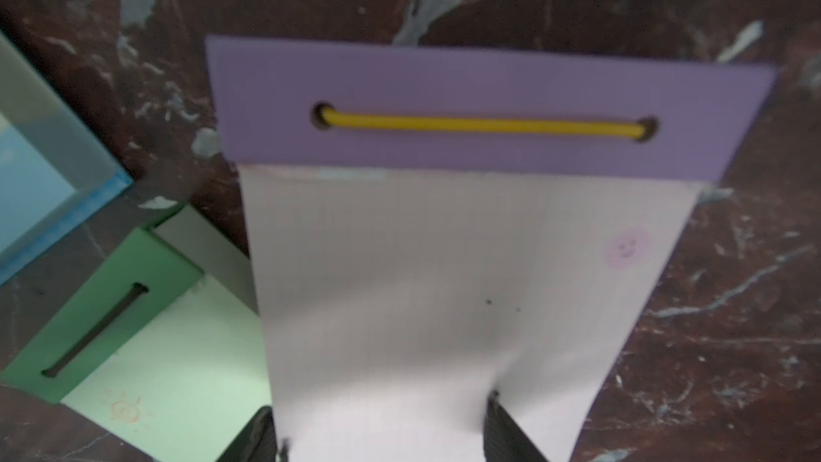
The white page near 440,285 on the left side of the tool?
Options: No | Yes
No
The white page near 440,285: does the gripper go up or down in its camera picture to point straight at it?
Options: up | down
up
